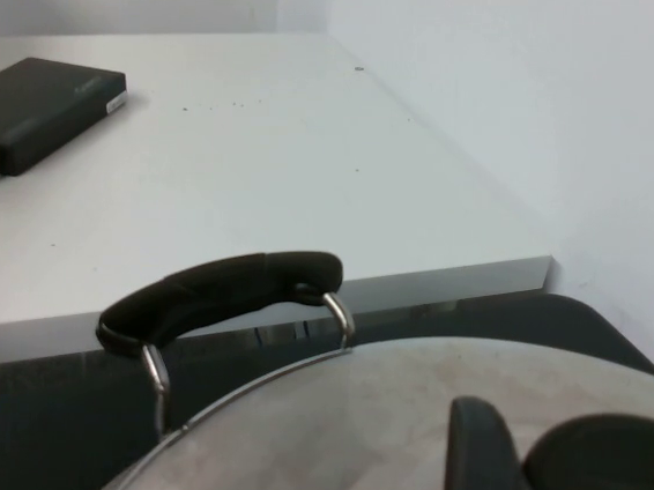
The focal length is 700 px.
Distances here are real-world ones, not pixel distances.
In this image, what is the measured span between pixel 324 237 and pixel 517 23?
0.757 ft

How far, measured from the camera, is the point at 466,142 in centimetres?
66.6

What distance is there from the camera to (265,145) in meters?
0.690

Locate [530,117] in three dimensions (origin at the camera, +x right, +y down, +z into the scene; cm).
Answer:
(16.2, -10.2, 56.6)

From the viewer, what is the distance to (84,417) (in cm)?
35.1

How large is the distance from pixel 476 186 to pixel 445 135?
8.6 cm

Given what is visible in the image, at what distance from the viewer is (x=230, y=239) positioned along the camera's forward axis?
0.538 metres

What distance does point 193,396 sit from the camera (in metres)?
0.368

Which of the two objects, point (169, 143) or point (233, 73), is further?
point (233, 73)

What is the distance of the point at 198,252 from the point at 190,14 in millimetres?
662

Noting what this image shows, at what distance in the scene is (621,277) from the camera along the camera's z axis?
486mm

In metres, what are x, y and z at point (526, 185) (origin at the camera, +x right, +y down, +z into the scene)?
(0.164, -0.049, 0.582)

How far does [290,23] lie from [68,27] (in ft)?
1.063

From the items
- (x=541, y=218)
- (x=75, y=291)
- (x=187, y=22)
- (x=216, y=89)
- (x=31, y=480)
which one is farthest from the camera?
(x=187, y=22)

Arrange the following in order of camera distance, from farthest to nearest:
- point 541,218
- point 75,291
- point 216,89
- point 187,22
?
point 187,22 → point 216,89 → point 541,218 → point 75,291

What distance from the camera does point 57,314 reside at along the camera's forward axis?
0.448 metres

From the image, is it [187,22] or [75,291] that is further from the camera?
[187,22]

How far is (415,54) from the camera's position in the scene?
74.9cm

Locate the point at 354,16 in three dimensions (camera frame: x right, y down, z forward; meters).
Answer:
(0.035, -0.291, 0.905)

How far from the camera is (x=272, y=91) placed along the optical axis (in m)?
0.815

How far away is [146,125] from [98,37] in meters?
0.303

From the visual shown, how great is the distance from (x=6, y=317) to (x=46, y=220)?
0.121 m
